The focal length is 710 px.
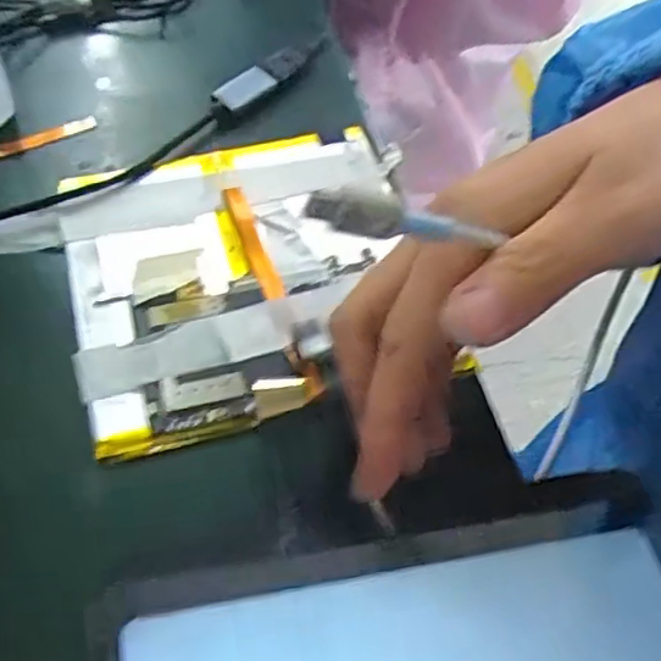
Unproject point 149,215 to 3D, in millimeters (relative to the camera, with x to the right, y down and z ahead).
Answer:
(-71, -45, 273)

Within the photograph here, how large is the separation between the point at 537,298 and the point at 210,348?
0.371ft

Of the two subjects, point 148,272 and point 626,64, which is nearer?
point 626,64

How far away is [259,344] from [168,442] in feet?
0.146

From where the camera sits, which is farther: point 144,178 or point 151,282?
point 144,178

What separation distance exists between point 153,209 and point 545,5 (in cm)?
38.8

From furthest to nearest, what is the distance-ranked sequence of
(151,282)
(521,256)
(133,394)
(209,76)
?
(209,76) > (151,282) > (133,394) > (521,256)

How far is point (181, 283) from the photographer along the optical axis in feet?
0.839

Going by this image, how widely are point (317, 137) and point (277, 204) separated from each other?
42 mm

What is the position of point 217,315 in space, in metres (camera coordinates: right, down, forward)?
(-0.040, -0.005, 0.247)

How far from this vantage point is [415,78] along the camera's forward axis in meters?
0.672

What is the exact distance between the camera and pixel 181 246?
0.874ft

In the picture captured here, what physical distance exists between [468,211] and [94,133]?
0.633ft

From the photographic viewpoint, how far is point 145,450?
0.222 m

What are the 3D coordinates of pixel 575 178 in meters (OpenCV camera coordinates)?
(0.059, -0.037, 0.178)

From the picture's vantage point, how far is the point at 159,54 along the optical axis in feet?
1.159

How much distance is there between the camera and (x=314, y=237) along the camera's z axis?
0.272 meters

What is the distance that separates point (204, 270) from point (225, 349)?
0.038 m

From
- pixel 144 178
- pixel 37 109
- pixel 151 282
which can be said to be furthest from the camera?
pixel 37 109

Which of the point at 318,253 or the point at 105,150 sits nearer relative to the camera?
the point at 318,253

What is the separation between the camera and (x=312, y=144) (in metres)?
0.300

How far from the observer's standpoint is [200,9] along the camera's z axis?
35.7 centimetres

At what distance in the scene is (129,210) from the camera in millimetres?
273
